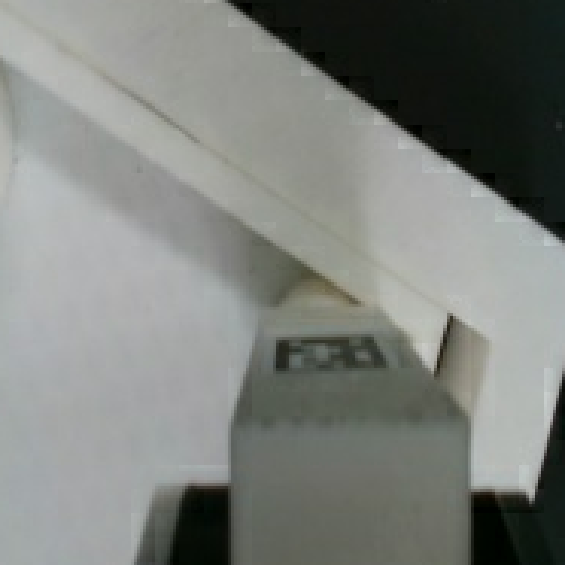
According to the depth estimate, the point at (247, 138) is 11.8 cm from the camera.
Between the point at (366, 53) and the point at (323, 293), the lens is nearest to the point at (323, 293).
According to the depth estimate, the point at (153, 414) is 15.5 cm from the camera.
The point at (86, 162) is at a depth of 14.9 cm.
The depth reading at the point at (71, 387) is 15.4 cm.
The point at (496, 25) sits 14.4 cm from the camera.
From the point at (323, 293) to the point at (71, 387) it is 8.4 cm.
